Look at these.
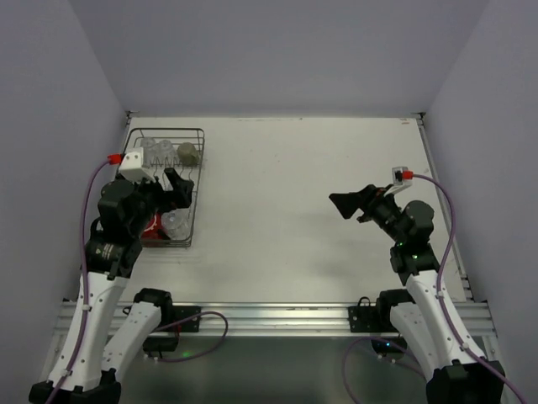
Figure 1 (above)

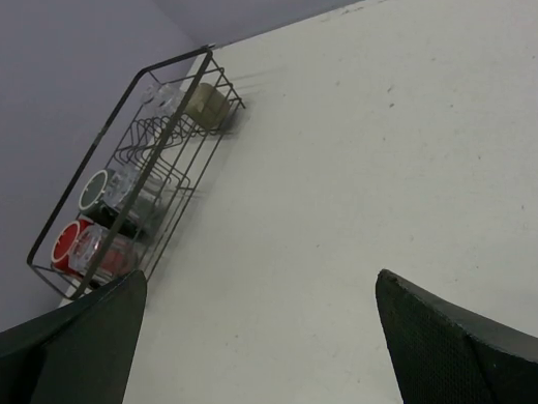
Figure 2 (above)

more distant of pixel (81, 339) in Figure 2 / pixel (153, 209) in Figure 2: pixel (153, 209) in Figure 2
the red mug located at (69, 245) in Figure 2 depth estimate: 58.0 cm
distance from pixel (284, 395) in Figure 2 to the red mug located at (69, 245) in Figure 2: 38.7 cm
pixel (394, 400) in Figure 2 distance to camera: 30.7 cm
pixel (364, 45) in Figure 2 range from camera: 55.4 cm
